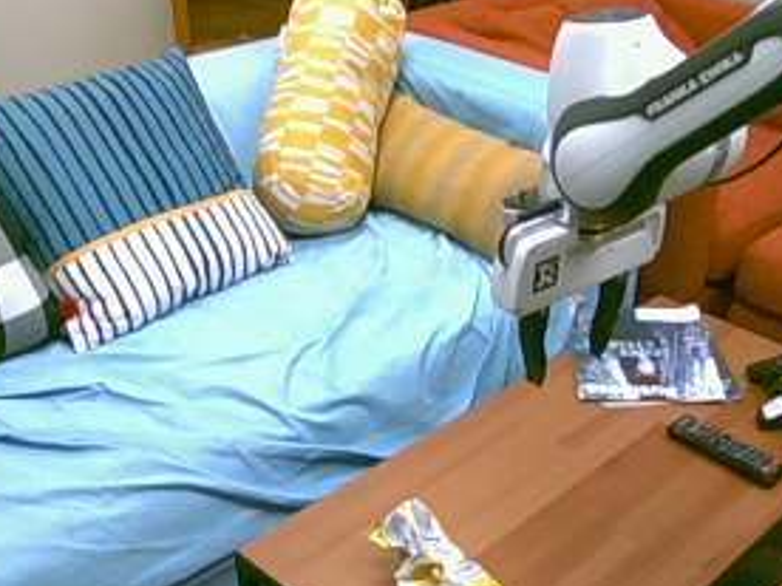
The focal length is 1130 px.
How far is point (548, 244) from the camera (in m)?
0.993
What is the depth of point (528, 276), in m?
0.995
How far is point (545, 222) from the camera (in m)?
0.999
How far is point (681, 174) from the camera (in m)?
0.863
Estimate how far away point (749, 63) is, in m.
0.746
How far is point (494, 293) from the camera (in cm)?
101.6
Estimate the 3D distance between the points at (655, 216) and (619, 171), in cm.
25.6
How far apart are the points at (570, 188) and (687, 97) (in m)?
0.117
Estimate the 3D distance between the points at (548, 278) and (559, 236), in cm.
4.0
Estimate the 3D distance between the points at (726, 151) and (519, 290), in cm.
21.2
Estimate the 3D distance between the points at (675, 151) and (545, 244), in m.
0.208
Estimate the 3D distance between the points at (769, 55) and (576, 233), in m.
0.300
